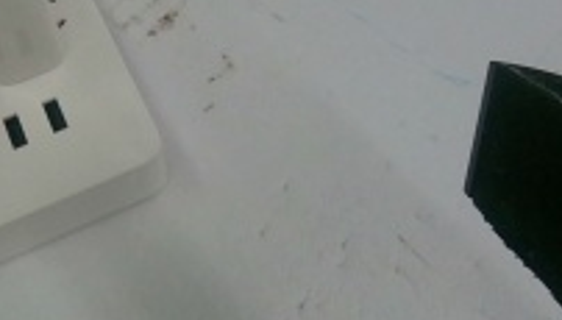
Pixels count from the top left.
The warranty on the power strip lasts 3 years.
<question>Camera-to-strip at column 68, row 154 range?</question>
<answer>Around 188 millimetres</answer>
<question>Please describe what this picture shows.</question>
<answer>The picture shows part of a white power strip with two dark slots on a whitish, marked surface, with a black gripper finger at the right edge.</answer>
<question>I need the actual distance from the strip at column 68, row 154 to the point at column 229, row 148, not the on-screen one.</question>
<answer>Around 64 millimetres</answer>
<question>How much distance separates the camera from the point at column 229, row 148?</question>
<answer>Around 229 millimetres</answer>
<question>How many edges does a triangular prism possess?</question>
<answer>Nine edges</answer>
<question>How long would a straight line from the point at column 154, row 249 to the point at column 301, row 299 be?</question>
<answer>Around 53 millimetres</answer>
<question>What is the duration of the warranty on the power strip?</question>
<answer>3 years</answer>
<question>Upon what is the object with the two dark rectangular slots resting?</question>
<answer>It is resting on a whitish surface with scattered marks.</answer>
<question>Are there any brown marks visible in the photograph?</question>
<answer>Yes, there are.</answer>
